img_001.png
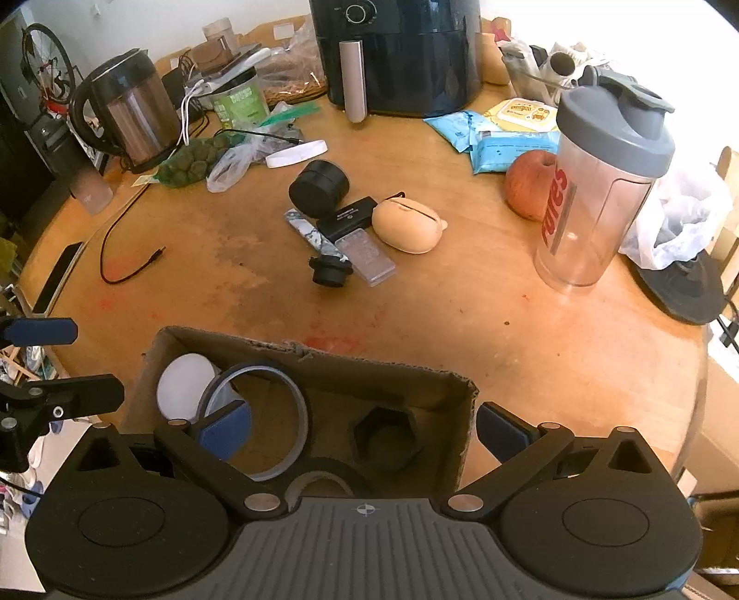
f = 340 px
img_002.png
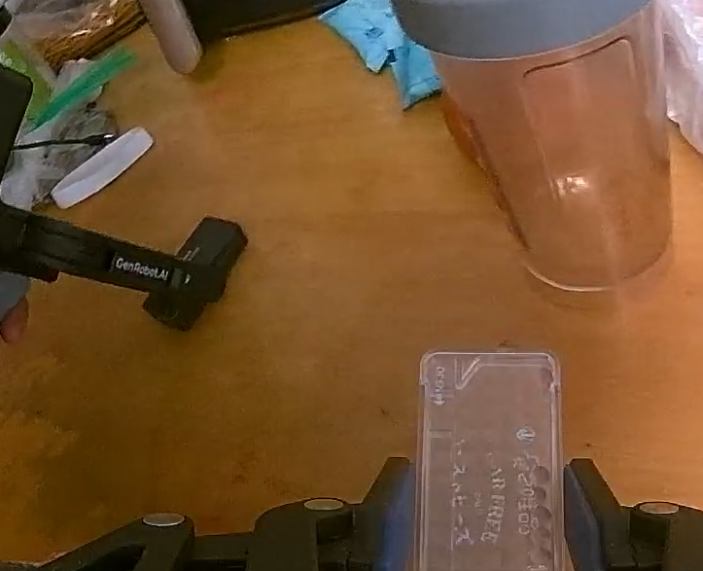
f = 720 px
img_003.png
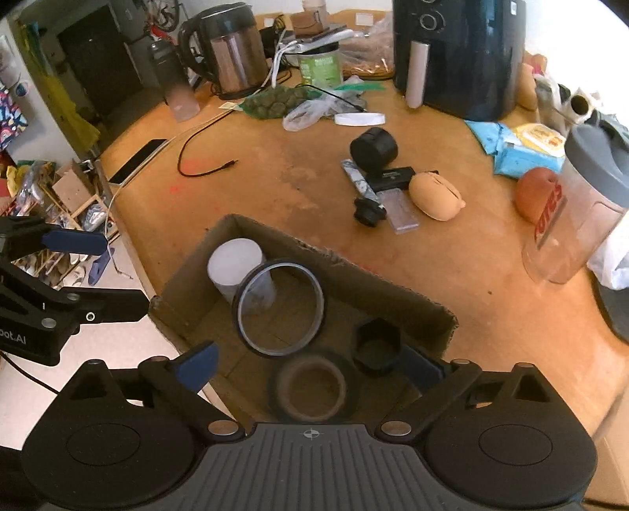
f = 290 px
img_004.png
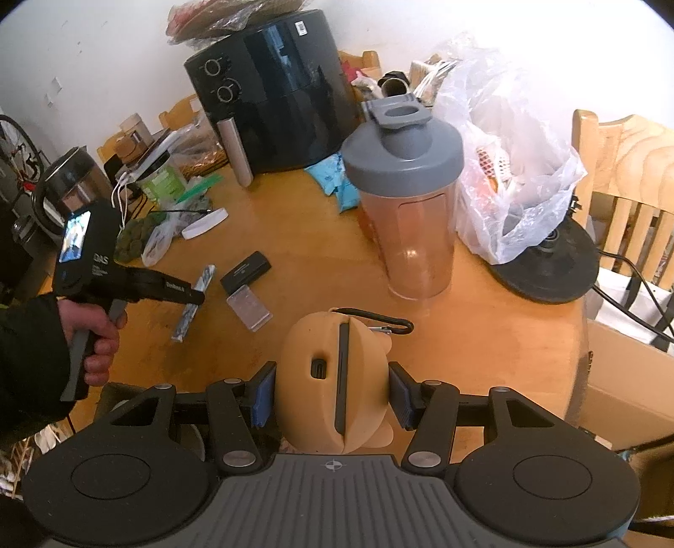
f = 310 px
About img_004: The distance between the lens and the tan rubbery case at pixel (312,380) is 11 cm.
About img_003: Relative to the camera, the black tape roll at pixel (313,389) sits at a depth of 25 cm.
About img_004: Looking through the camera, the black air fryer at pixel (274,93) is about 44 cm away.
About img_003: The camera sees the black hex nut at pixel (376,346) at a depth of 23 cm.
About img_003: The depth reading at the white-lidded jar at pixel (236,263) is 26 cm.
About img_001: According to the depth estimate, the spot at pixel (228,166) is 46 cm from the camera.
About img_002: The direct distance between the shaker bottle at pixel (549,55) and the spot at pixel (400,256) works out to 19 cm.
